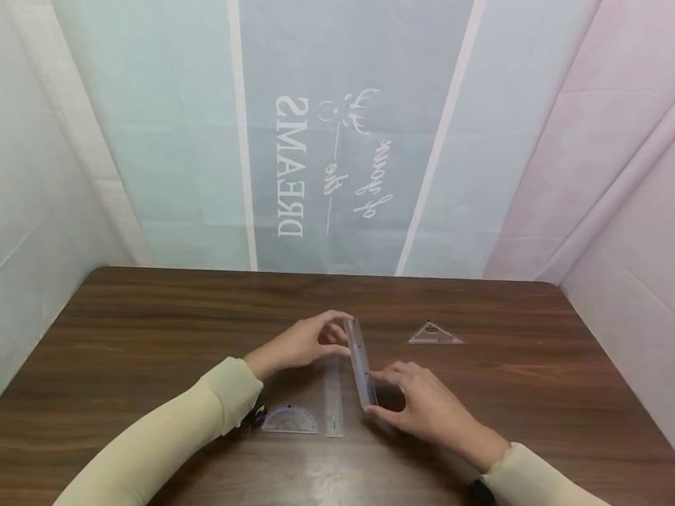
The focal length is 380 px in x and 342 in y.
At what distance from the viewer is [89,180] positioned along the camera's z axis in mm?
610

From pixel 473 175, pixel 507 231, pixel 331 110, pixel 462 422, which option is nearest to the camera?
pixel 462 422

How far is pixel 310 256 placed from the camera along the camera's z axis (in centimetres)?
77.4

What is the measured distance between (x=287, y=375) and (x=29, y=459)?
0.375 meters

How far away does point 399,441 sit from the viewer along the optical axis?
1.794 ft

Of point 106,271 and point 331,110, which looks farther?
point 106,271

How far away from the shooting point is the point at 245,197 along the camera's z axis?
26.13 inches

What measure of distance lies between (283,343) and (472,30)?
53.3 cm

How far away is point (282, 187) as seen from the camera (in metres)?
0.656

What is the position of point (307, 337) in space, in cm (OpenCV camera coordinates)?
(-4.4, 13.8, 55.7)

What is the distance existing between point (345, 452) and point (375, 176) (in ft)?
1.545

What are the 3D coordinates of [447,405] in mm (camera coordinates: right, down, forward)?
(136, 212, 490)

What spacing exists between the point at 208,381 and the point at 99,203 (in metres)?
0.425

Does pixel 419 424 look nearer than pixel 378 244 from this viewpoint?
Yes

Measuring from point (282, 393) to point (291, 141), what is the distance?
446mm

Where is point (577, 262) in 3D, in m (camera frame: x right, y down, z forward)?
(0.482, 0.020, 0.812)

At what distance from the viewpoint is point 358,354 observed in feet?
1.985

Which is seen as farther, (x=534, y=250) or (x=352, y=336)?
(x=534, y=250)

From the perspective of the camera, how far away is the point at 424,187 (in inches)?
26.68

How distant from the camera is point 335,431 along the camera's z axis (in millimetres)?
549

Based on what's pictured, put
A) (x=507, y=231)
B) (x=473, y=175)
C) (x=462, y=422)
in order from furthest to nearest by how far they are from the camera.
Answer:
(x=507, y=231) > (x=473, y=175) > (x=462, y=422)

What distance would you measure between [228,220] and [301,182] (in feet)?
0.532

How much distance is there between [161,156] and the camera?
613mm
